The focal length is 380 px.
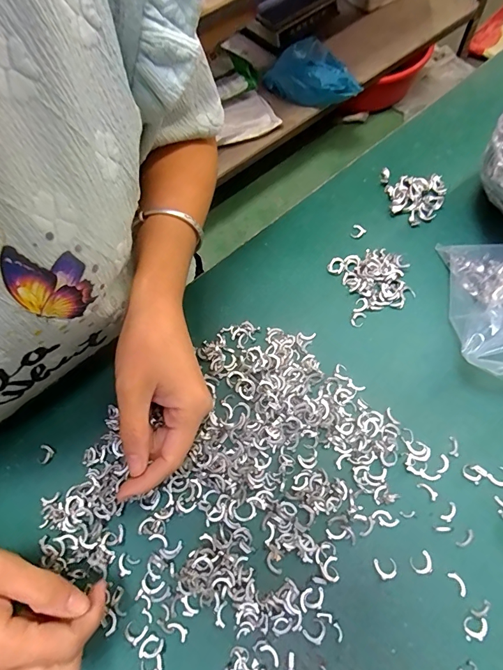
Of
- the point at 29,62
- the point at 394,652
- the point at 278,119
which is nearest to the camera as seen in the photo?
the point at 29,62

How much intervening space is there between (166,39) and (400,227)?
0.257 m

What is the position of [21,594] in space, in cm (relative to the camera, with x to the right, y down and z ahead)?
(-12.7, 14.3, 21.2)

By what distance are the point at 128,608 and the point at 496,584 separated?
24.5 centimetres

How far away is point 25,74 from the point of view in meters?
0.164

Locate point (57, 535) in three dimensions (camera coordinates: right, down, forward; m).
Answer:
(-0.140, 0.145, 0.278)

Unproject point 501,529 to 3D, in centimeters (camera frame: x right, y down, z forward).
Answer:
(17.3, 13.5, 26.7)

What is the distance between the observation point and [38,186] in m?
0.179

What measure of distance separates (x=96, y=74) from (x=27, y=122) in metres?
0.046

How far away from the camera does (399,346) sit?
323 mm

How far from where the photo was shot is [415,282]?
0.344 m

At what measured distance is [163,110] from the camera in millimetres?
242

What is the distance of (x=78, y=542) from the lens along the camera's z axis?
27.5 cm

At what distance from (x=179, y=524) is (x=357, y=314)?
0.718ft

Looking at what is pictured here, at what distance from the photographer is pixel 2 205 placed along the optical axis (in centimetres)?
17.1

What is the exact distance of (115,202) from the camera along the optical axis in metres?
0.218

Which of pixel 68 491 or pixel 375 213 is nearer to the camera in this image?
pixel 68 491

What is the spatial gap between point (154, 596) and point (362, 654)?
139mm

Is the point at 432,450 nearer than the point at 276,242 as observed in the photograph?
Yes

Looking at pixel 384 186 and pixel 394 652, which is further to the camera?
pixel 384 186

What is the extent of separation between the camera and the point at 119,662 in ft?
0.817

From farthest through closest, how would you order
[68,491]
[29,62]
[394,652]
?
1. [68,491]
2. [394,652]
3. [29,62]

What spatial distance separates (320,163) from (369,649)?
1.417 m
